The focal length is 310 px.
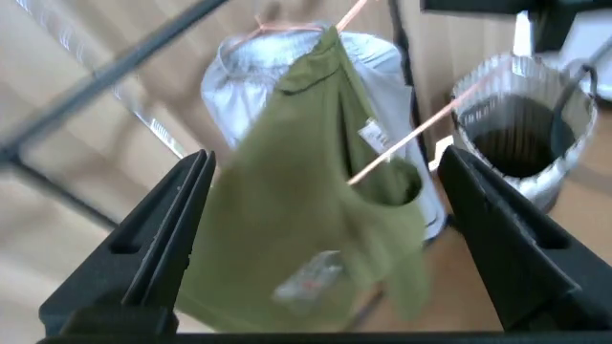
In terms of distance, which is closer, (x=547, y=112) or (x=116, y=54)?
(x=116, y=54)

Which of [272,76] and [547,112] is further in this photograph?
[547,112]

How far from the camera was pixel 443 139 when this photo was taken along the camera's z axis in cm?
143.1

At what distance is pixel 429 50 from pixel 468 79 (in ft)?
0.573

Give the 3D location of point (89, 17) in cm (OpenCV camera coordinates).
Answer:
(-37.0, -26.5, 55.1)

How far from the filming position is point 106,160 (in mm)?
718

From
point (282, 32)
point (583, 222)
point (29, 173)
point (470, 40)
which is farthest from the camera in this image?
point (470, 40)

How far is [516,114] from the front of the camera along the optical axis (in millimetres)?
1217

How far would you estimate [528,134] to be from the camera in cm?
120.1

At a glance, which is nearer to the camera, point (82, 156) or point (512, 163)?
point (82, 156)

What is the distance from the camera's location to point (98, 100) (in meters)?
0.607

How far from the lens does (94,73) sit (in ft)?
1.876

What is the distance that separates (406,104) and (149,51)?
44.6 cm

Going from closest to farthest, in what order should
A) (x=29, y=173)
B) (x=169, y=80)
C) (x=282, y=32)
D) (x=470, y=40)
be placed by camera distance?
(x=29, y=173)
(x=282, y=32)
(x=169, y=80)
(x=470, y=40)

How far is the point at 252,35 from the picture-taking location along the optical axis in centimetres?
57.8

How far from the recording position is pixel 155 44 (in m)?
0.465

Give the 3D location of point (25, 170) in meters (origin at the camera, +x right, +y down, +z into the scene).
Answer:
(-0.394, 0.002, 0.450)

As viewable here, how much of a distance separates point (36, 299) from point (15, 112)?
46.4 cm

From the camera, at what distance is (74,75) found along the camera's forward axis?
22.26 inches

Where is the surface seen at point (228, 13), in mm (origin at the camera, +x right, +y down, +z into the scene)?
(-160, -339, 686)

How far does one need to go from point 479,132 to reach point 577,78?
1.394 feet

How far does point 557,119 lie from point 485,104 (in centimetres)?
25.6

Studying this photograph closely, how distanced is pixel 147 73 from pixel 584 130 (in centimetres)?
108.4
